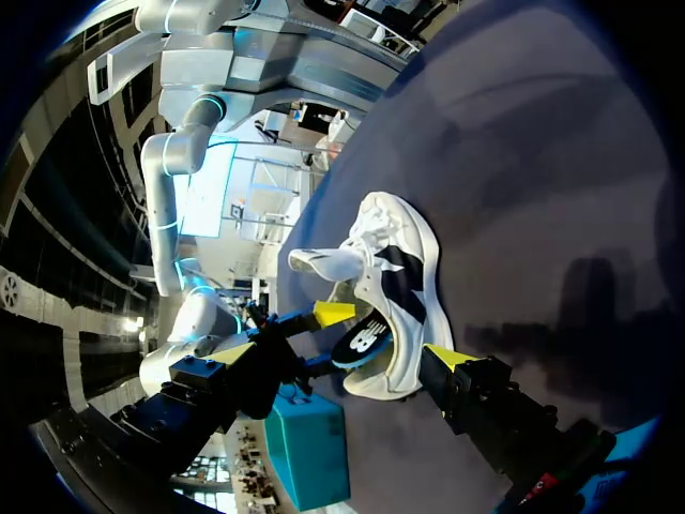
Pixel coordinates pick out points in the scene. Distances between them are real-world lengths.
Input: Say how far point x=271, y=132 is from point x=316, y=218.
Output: distance from point x=271, y=132 to point x=316, y=218 is roughly 2896 millimetres
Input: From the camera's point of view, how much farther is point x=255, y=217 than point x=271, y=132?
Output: The distance from the camera to point x=255, y=217 exceeds that to point x=271, y=132 by 1136 millimetres.
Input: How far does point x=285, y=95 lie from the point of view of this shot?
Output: Point x=285, y=95 sits 650 millimetres from the camera.
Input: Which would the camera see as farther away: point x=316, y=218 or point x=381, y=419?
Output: Of point x=316, y=218 and point x=381, y=419, the camera is farther from point x=316, y=218.
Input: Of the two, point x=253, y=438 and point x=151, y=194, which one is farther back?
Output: Of point x=253, y=438 and point x=151, y=194, the one farther from the camera is point x=253, y=438.
